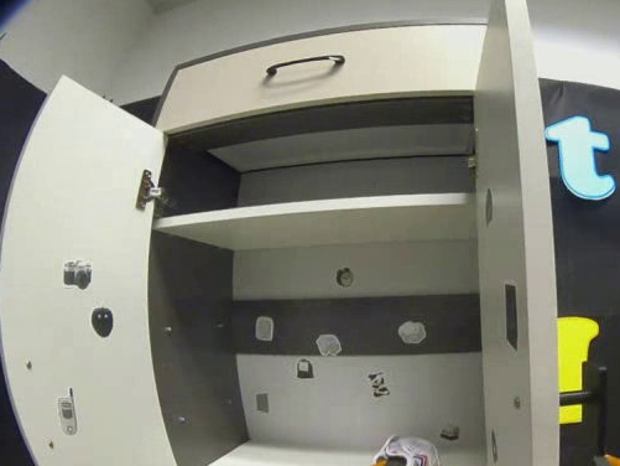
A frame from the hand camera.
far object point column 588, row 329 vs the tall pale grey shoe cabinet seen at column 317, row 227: point column 588, row 329
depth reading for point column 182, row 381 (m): 0.60
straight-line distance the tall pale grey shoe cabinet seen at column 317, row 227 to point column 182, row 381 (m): 0.36
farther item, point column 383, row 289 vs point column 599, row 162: point column 599, row 162
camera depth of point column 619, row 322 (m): 0.75
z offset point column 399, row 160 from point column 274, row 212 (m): 0.23
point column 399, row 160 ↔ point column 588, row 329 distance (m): 0.67
